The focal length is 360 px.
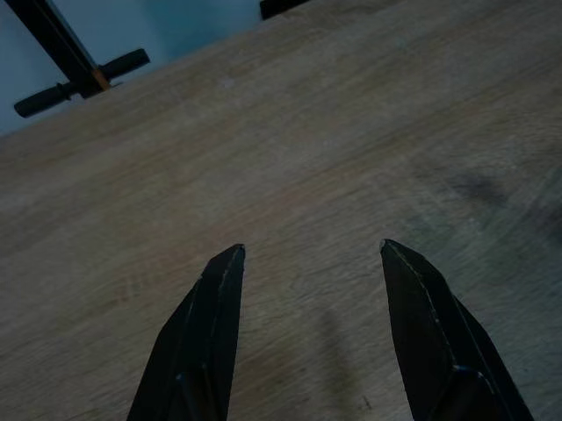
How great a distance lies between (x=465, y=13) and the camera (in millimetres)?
328

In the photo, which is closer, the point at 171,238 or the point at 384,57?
the point at 171,238

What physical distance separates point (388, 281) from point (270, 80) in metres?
0.262

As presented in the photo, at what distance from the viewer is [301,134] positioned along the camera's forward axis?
0.909 ft

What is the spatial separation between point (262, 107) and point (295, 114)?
31 millimetres

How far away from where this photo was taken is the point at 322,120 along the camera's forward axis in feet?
0.923

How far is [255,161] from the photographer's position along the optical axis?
269 mm

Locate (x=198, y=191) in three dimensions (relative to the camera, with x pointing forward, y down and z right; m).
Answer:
(0.263, -0.012, -0.062)

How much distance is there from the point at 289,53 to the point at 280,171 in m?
0.144

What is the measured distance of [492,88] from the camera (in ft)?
0.884

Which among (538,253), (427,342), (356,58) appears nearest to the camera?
(427,342)

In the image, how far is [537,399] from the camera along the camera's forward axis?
158 mm

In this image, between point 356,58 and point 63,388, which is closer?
point 63,388

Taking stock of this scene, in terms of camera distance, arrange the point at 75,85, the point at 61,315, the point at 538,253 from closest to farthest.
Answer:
the point at 538,253 → the point at 61,315 → the point at 75,85

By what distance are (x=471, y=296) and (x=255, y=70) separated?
0.260 meters

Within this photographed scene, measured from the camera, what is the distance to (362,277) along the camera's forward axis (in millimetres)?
204

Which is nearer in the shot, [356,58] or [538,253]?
[538,253]

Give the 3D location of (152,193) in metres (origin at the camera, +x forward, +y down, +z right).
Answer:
(0.270, -0.011, -0.099)

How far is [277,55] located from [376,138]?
0.144 meters

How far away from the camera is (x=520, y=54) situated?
0.934ft

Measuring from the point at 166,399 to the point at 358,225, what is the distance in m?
0.179

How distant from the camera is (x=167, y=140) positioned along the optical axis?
0.301 metres

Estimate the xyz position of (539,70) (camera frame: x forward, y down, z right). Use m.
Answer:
(0.271, -0.105, 0.194)
